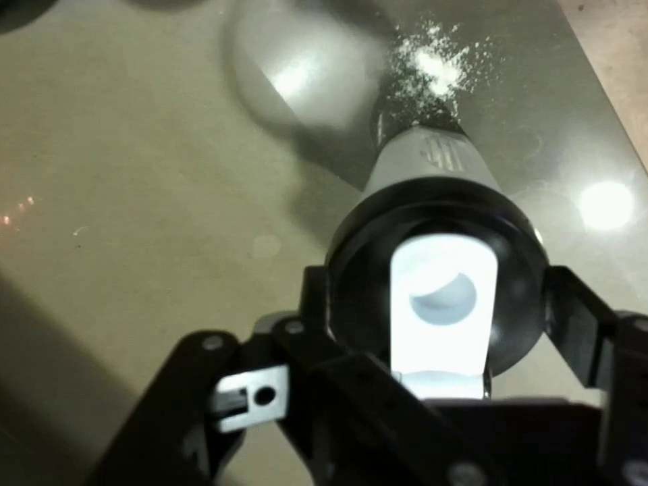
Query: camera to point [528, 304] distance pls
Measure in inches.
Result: 6.9
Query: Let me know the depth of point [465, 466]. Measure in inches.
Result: 2.7
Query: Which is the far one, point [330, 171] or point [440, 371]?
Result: point [330, 171]
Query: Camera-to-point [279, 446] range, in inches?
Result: 18.9
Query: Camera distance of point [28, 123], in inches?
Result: 13.8
